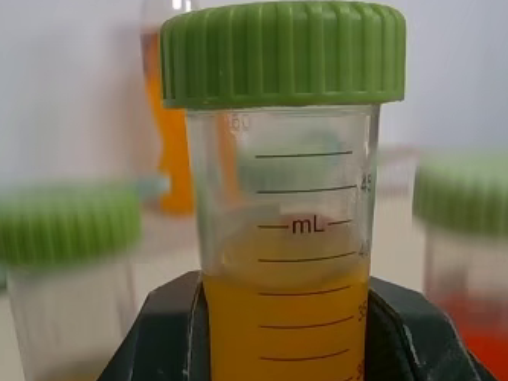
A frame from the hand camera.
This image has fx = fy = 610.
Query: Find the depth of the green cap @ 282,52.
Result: Approximately 7.4 centimeters
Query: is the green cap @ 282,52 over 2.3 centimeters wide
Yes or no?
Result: No
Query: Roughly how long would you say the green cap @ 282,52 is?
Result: Approximately 3.3 centimeters
